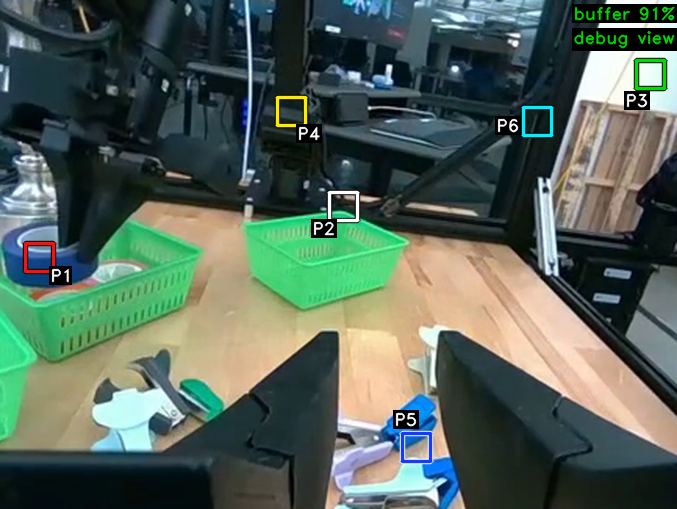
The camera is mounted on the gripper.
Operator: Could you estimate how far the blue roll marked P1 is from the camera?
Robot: 35.2 cm.
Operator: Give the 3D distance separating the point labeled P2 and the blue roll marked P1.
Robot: 48.1 cm.
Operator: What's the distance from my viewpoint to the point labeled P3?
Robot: 303.5 cm.
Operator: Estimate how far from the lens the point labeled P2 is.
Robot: 77.4 cm.
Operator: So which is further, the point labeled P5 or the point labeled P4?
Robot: The point labeled P4.
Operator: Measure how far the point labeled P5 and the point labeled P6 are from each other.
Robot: 55.2 cm.
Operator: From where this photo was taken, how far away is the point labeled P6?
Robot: 72.8 cm.
